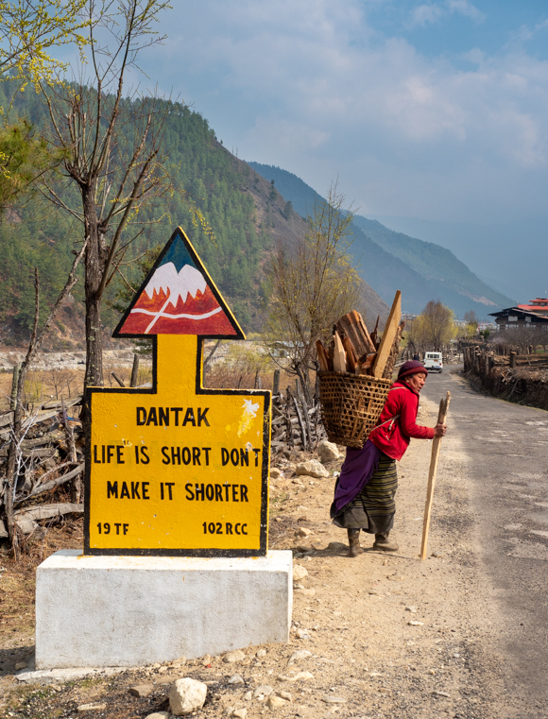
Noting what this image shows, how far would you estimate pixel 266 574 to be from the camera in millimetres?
3490

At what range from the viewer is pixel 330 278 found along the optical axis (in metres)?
14.8

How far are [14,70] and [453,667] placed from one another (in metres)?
10.8

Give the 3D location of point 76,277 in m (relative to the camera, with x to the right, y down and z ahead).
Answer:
(-1.90, -0.79, 5.60)

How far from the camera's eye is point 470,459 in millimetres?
10812

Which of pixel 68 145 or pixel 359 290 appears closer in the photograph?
pixel 68 145

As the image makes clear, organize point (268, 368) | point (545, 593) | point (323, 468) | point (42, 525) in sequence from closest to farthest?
point (545, 593), point (42, 525), point (323, 468), point (268, 368)

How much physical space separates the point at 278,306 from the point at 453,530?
957 centimetres

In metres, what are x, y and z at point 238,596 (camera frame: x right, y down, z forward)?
(-0.21, 1.42, 3.50)

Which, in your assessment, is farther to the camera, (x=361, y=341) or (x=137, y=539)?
(x=361, y=341)

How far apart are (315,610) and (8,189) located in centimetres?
610

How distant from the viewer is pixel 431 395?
27.9m

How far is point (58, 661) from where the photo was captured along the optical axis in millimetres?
3512

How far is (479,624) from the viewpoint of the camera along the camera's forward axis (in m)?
4.03

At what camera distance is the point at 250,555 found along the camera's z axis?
365 cm

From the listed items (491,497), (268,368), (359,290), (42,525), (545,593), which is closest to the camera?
(545,593)

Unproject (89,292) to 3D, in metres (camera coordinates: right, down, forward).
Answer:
(-2.49, -0.90, 7.88)

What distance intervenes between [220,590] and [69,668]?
1032 mm

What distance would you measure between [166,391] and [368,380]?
1.52 m

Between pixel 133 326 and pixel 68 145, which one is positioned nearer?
pixel 133 326

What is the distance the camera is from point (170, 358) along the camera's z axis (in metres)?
3.68

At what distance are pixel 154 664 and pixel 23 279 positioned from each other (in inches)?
2925

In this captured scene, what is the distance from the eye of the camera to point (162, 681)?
10.9 ft
